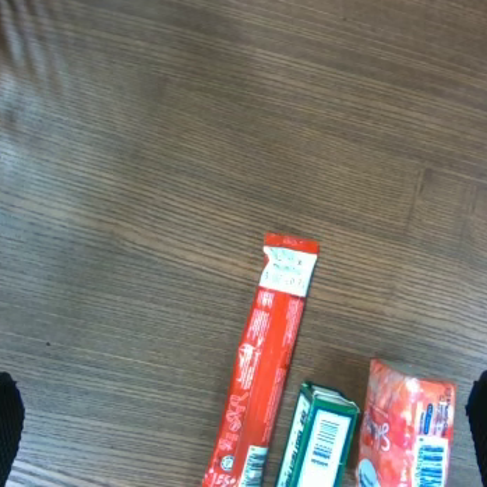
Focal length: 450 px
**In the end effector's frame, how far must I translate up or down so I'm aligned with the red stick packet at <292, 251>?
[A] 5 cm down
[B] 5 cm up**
[A] 5 cm down

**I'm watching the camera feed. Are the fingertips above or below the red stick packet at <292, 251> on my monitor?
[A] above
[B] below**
[B] below

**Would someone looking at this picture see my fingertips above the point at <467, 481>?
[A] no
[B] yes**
[B] yes

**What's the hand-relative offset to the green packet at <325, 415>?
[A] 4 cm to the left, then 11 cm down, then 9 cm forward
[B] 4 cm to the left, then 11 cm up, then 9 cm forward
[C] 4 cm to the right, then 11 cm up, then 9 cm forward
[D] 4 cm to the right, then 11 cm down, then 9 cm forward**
[D] 4 cm to the right, then 11 cm down, then 9 cm forward

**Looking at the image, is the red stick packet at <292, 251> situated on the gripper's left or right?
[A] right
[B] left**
[A] right

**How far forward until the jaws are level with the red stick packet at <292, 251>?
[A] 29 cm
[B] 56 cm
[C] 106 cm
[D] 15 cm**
[D] 15 cm

